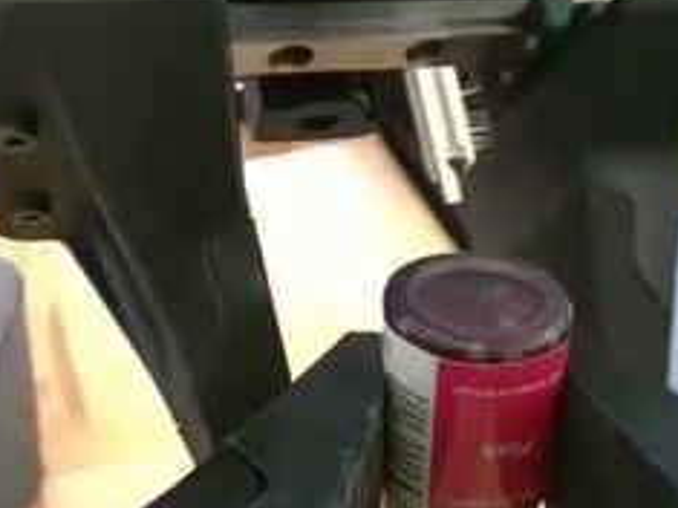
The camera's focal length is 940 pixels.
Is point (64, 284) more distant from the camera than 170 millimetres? yes
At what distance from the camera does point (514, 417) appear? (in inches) 3.5
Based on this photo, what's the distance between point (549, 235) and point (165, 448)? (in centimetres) 22.1
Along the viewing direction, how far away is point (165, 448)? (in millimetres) 343
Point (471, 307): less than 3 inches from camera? no
